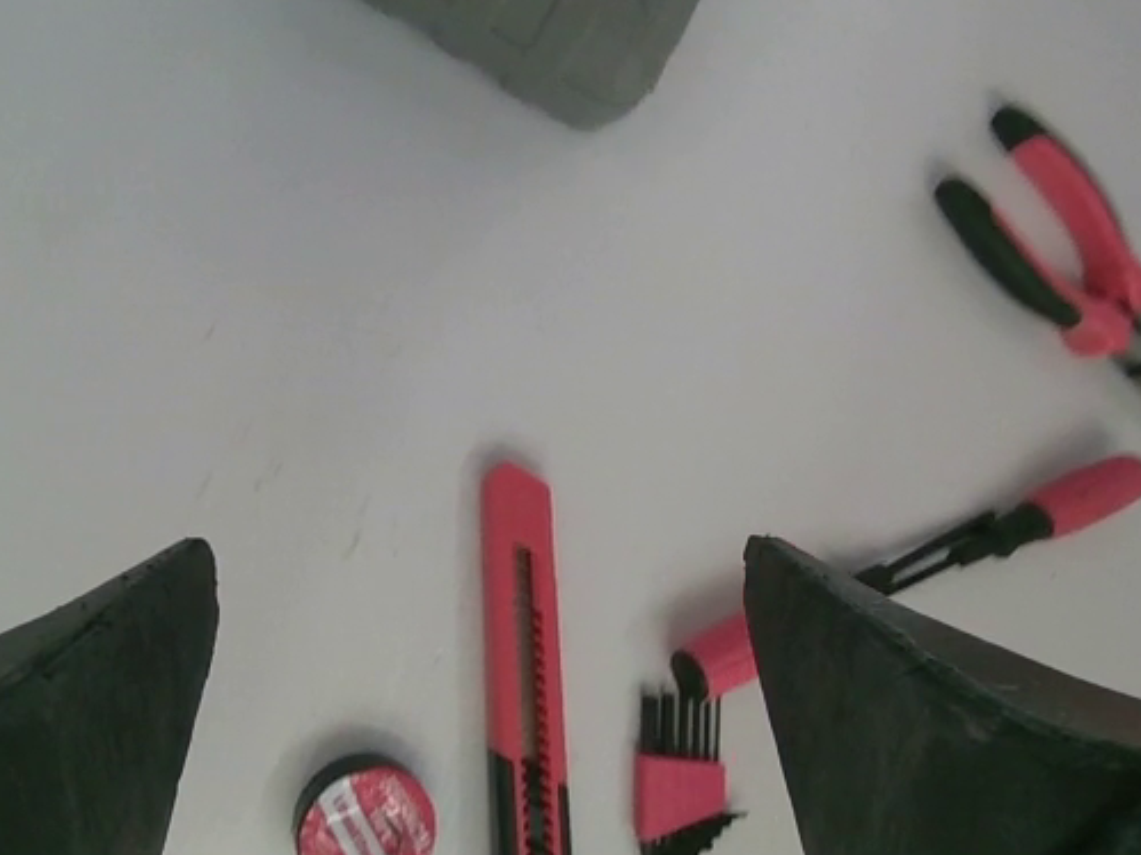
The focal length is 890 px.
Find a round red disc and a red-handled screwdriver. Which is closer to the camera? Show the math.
Round red disc: pixel (364, 814), depth ≈ 26.7 cm
Red-handled screwdriver: pixel (716, 661), depth ≈ 29.5 cm
Depths: 26.7 < 29.5
Closer to the camera: round red disc
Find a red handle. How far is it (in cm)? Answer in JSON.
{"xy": [1107, 485], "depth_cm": 35.6}
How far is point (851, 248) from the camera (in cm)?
34.3
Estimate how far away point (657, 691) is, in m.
0.310
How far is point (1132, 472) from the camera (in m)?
0.359
